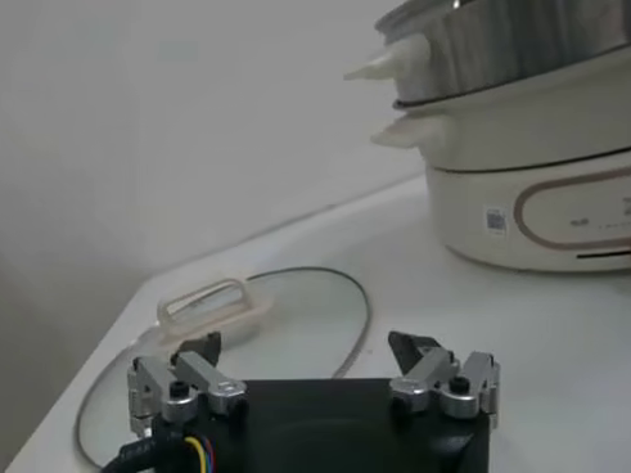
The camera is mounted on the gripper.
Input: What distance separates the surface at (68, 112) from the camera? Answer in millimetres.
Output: about 624 mm
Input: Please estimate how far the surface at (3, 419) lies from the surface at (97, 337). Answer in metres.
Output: about 0.283 m
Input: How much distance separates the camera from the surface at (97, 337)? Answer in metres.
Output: about 0.754 m
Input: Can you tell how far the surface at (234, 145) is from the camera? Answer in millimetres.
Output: about 668 mm
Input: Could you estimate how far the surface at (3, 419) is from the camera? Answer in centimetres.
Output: about 78.9 cm
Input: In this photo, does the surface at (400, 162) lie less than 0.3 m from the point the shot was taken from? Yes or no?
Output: no
